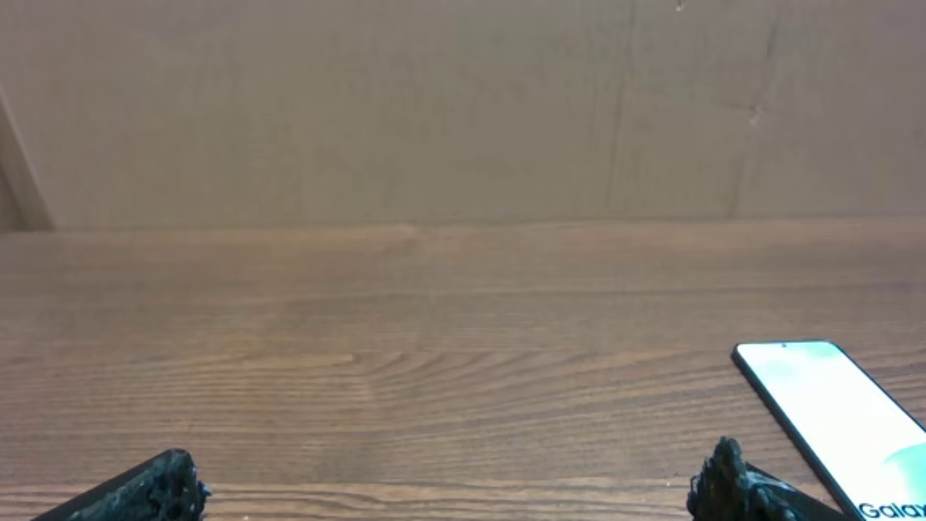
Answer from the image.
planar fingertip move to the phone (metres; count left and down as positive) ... (-0.237, +0.141)
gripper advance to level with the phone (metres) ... 0.137
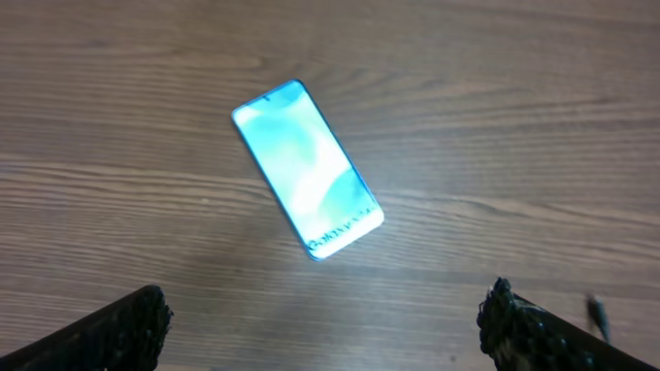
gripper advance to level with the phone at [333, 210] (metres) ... 0.187
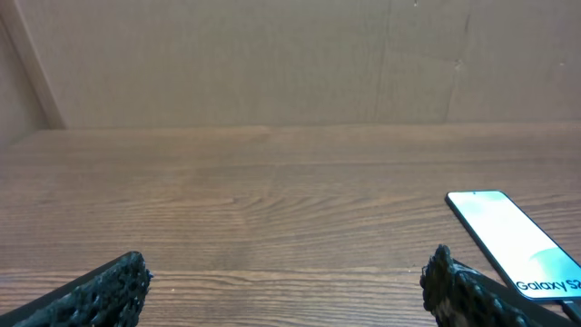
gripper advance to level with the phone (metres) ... 0.140
